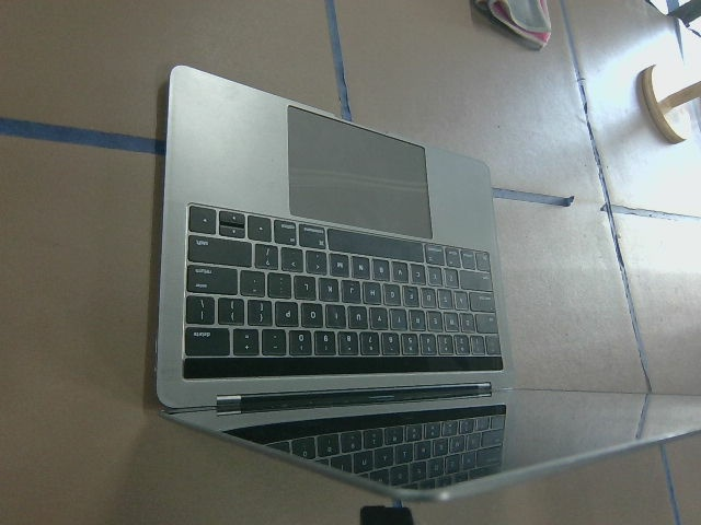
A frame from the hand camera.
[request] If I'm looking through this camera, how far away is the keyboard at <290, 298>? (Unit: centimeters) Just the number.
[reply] 34.2
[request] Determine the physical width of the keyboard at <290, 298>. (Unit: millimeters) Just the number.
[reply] 104
